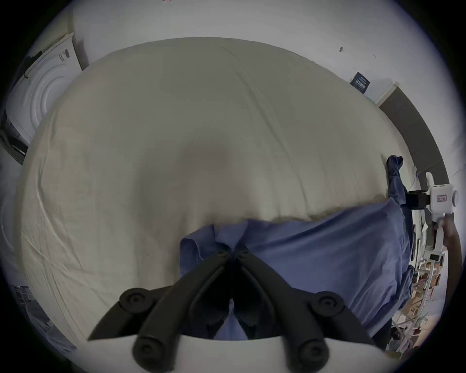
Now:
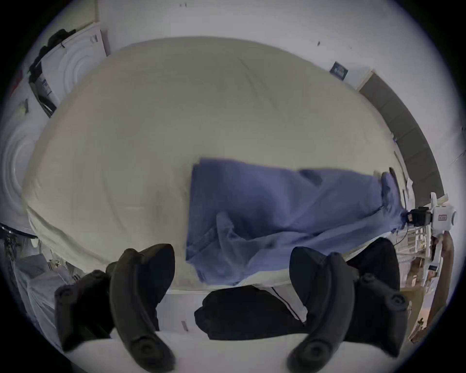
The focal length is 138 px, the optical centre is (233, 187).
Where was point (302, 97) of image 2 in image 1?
[350, 181]
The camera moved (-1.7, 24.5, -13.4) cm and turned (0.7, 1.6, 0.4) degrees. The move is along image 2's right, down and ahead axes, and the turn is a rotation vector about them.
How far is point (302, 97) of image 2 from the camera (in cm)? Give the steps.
Same point in image 1: (350, 181)
Lens distortion: too large to triangulate
Estimated depth ≈ 30.1 cm
